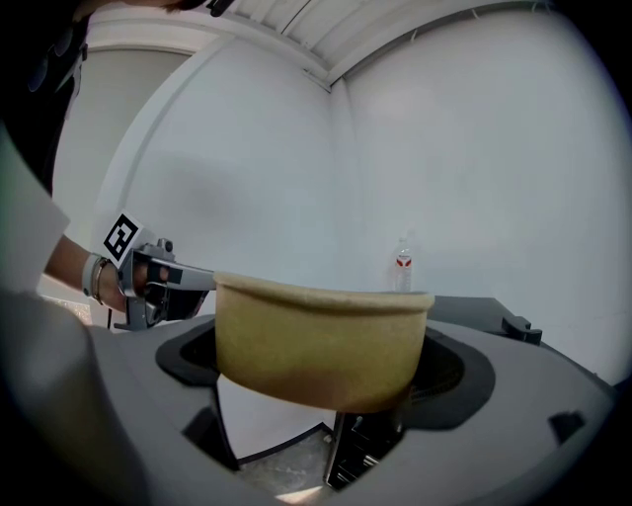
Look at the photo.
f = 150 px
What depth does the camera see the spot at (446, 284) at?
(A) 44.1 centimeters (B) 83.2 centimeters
(A)
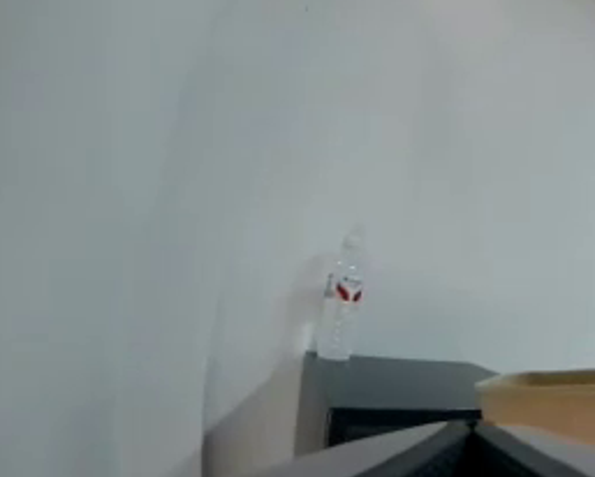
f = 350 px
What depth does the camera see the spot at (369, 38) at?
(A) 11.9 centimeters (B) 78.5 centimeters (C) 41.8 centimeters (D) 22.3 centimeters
(B)
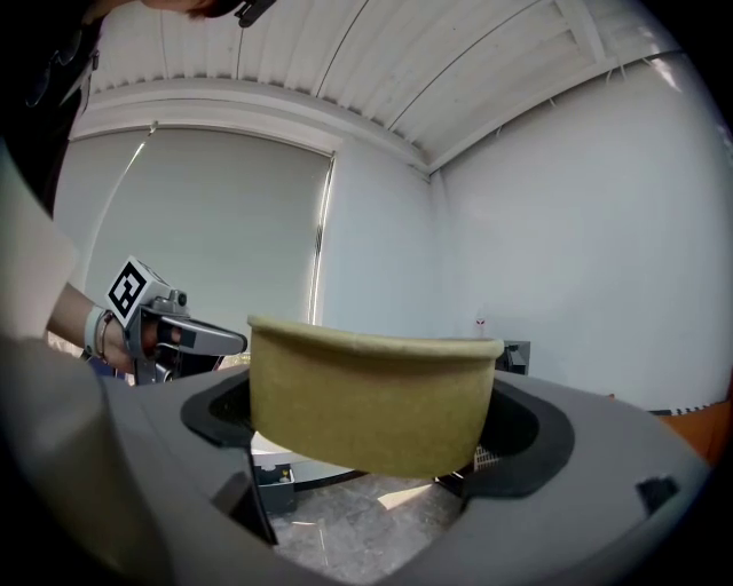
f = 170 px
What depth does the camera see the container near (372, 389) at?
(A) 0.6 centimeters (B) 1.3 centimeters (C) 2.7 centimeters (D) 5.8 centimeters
(D)
